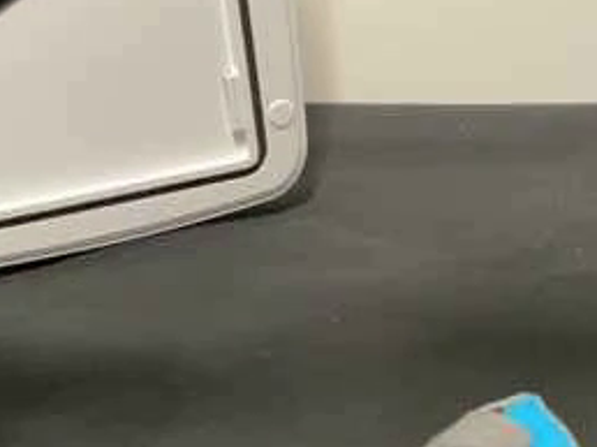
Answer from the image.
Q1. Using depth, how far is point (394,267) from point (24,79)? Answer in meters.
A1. roughly 0.215 meters

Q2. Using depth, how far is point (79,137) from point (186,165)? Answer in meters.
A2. roughly 0.060 meters

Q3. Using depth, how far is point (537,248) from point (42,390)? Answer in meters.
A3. roughly 0.261 meters

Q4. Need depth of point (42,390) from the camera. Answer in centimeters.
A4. roughly 46.4 centimeters

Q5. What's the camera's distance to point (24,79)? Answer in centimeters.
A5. roughly 56.2 centimeters

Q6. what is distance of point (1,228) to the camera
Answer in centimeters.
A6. roughly 57.1 centimeters

